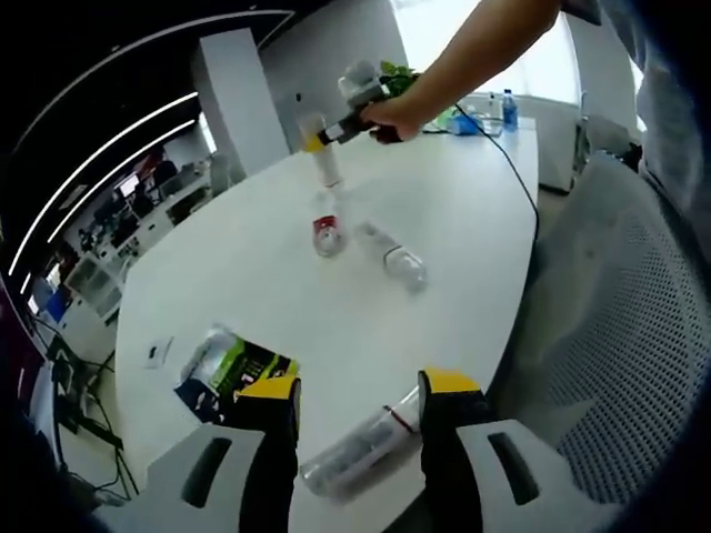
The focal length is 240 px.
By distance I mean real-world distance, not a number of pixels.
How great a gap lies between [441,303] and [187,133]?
219.61 inches

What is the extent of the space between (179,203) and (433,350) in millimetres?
2579

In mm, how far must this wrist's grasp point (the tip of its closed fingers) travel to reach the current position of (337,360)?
90

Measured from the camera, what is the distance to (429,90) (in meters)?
0.262

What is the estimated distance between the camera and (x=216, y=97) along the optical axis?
177.7cm

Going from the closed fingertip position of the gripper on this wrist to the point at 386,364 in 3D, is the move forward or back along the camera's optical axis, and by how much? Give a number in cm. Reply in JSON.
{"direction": "forward", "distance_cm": 6.7}

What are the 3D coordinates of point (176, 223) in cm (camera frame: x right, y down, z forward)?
(-182.1, -42.5, 178.2)

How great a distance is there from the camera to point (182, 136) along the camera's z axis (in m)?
3.268

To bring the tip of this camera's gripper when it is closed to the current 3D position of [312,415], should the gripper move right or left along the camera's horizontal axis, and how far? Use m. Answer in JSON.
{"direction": "left", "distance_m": 0.037}

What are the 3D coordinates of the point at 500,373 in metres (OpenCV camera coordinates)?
(0.119, 0.091, 0.159)

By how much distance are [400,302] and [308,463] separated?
0.175 m

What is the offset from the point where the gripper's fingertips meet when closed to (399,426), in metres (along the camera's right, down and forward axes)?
(0.028, 0.053, 0.001)

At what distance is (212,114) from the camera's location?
2.014 m

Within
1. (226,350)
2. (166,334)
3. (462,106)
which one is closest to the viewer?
(226,350)

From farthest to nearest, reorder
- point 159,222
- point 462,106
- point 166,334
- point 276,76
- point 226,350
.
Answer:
point 276,76
point 159,222
point 462,106
point 166,334
point 226,350

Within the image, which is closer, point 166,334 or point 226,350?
point 226,350

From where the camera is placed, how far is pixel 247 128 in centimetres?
222.0

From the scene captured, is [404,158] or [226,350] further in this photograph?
[404,158]

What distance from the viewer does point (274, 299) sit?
11.34 inches

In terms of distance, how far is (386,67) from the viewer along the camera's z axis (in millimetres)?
809

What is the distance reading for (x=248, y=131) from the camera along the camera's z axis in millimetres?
2249

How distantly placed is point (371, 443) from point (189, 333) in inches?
11.92

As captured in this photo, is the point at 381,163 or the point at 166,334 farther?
the point at 381,163

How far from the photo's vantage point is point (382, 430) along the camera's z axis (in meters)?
0.126

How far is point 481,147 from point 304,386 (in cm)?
78.7

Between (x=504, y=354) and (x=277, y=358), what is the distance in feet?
0.715

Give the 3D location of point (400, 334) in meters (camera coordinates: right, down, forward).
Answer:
(0.038, 0.063, 0.211)
